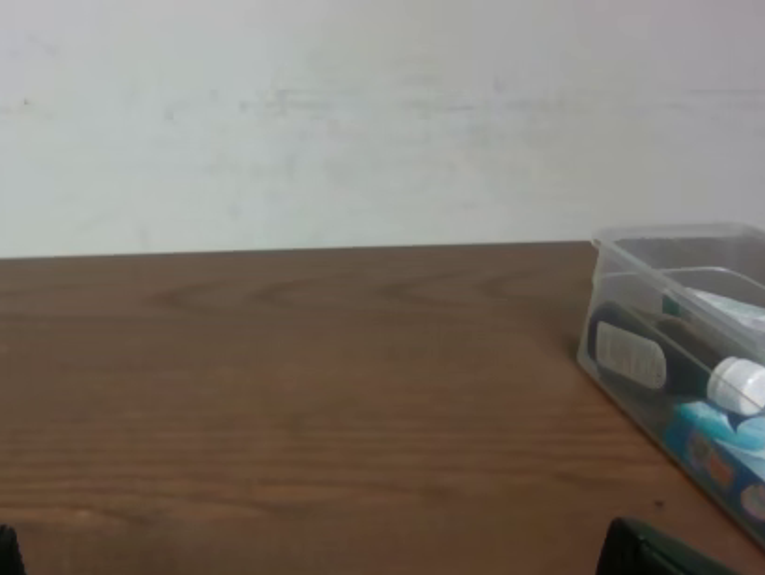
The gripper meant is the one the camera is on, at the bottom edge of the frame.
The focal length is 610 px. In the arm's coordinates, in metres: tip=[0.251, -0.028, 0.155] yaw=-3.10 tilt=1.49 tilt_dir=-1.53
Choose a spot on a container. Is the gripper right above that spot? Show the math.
Container: pixel (764, 460)
Going straight down, the gripper lands: below the image
Gap right in the image ≈ 0.248 m
Gap up in the image ≈ 0.173 m
Image right, in the arm's axes = (cos(yaw), sin(yaw)) = (cos(-3.10), sin(-3.10)) = (-0.999, -0.042)
Image up, in the arm's axes = (-sin(yaw), cos(yaw)) = (0.042, -0.999)
Move = gap right · image right + gap up · image up = 0.248 · (-0.999, -0.042) + 0.173 · (0.042, -0.999) = (-0.240, -0.183) m
Target = tip + move = (0.251, -0.028) + (-0.240, -0.183) = (0.011, -0.211) m
Distance to move = √((-0.240)² + (-0.183)²) = 0.302 m
Lined up (within 0.02 m)? 0.302 ≥ 0.02, so no
